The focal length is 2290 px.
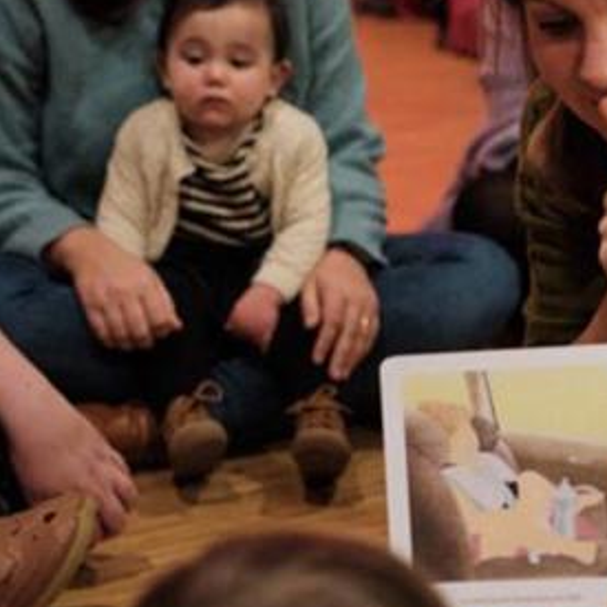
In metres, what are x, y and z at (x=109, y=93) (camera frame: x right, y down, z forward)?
(-0.25, -0.27, 3.00)

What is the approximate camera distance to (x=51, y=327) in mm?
2874

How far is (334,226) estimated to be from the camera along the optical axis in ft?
9.88

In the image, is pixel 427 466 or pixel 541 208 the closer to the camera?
pixel 427 466

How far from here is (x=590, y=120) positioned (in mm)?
2016

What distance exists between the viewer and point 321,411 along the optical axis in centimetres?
284

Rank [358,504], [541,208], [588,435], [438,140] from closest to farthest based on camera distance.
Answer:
1. [588,435]
2. [541,208]
3. [358,504]
4. [438,140]

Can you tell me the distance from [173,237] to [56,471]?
60 cm

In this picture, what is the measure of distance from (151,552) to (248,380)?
368 mm

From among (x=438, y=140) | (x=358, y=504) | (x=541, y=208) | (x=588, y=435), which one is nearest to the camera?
(x=588, y=435)

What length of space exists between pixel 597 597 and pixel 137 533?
94 cm

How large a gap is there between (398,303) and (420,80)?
8.06ft

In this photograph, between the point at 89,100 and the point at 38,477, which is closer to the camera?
the point at 38,477

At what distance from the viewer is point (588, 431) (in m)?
1.88

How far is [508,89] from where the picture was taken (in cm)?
340

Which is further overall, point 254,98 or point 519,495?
point 254,98

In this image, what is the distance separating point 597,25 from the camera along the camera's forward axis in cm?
193

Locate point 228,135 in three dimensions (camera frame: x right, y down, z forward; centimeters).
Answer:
(-10, -22, 299)

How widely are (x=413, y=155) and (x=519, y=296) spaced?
1432 millimetres

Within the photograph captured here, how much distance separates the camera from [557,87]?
6.57 feet

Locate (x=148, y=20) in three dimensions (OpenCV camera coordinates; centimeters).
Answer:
(-20, -37, 302)

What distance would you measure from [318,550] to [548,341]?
4.20 feet

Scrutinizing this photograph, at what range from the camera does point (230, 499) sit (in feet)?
9.24
